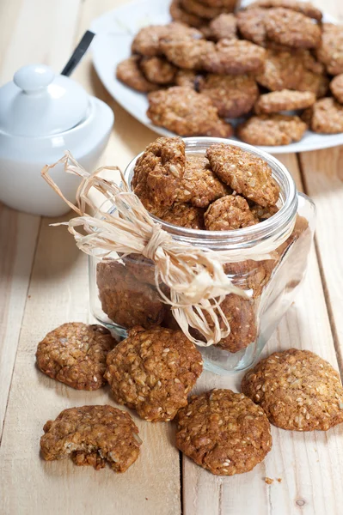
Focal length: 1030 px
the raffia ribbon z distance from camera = 0.585m.
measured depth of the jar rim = 0.590m.
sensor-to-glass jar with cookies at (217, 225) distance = 0.590m.
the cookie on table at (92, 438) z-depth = 0.591m.
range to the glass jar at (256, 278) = 0.614m.
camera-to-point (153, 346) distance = 0.613m.
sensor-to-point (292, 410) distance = 0.615m.
